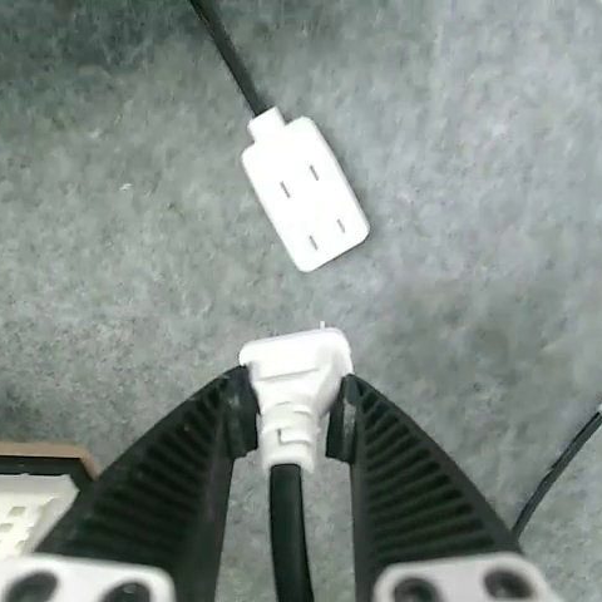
From the image, estimate how long the white rectangular outlet socket really is. Give it in mm.
Answer: 62
Which sits further from the lens, the white moulded two-prong plug or the white rectangular outlet socket?
Answer: white rectangular outlet socket
How wide does the white rectangular outlet socket measure (mm)?
Answer: 32
Judging from the image, how far is the white rectangular outlet socket at pixel column 304, row 196 from the white moulded two-prong plug at pixel column 294, row 371 (mm)?
Answer: 102
